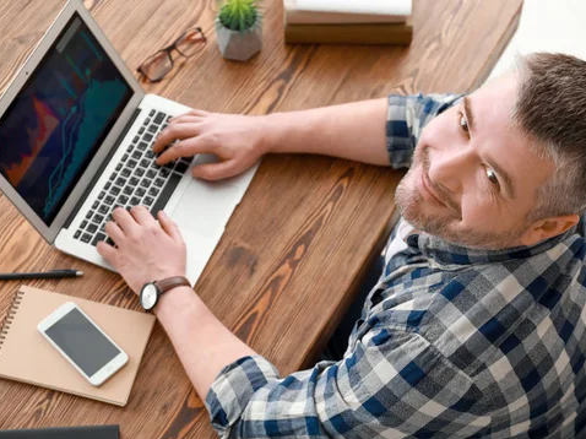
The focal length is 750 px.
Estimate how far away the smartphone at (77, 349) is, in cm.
120.1
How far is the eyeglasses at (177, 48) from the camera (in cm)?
148.6
